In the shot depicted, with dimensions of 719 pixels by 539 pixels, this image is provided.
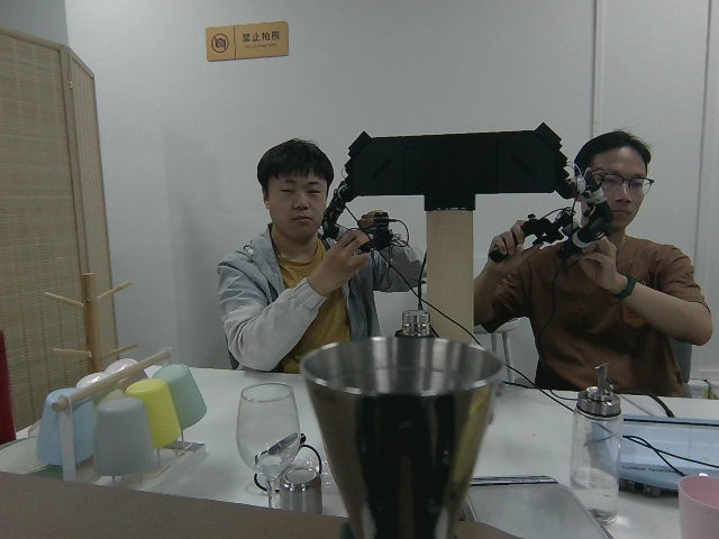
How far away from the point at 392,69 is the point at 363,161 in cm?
140.6

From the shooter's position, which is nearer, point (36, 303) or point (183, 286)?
point (36, 303)

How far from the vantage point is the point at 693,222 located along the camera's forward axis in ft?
7.035

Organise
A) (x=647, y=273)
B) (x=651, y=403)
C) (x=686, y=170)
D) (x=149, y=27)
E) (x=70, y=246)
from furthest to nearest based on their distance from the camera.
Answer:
(x=149, y=27) → (x=686, y=170) → (x=70, y=246) → (x=647, y=273) → (x=651, y=403)

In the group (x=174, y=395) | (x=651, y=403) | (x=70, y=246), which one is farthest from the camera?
(x=70, y=246)

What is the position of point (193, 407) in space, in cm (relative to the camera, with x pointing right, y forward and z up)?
(-25.8, 81.1, -20.9)

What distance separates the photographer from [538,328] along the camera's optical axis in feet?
4.992

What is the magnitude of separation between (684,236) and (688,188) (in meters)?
0.198

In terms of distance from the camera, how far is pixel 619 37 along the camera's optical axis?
6.919 ft

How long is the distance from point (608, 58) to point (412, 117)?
82.4cm

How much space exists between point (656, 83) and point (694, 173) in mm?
397

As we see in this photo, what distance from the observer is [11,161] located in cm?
154.8

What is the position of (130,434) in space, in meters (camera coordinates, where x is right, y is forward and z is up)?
(-0.290, 0.661, -0.205)

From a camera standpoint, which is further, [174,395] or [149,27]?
[149,27]

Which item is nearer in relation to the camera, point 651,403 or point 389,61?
point 651,403

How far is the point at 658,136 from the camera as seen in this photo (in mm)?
2129

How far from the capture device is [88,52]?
100.84 inches

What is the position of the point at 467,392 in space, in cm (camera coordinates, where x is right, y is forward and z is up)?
(3.7, 17.9, -4.1)

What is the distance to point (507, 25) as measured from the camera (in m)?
2.201

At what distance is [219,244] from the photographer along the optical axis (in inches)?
100.58

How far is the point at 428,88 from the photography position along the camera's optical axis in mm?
2295

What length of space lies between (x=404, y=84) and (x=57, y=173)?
4.681 ft

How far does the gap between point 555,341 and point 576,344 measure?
0.187 feet
